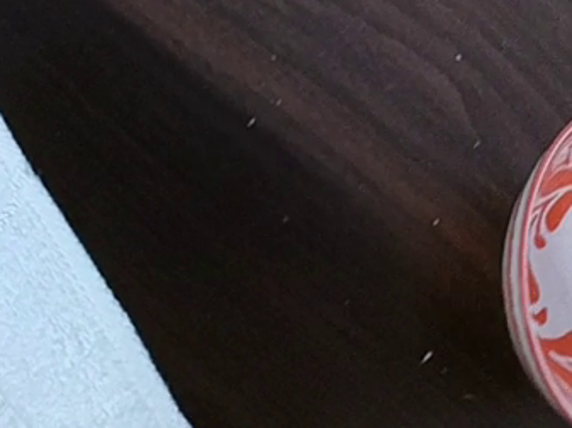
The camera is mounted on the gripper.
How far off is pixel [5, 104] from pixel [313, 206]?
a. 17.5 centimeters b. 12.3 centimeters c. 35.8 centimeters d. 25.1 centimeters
b
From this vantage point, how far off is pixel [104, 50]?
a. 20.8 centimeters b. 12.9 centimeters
a
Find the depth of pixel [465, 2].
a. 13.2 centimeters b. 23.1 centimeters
b
